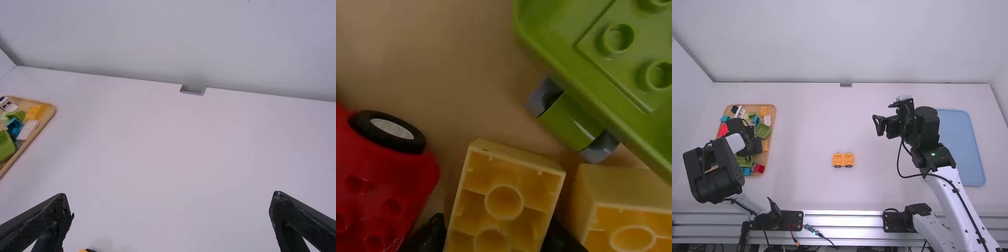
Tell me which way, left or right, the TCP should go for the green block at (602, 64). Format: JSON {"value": "right"}
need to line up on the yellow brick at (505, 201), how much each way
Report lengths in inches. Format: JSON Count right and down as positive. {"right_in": 0.2, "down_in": -0.8}
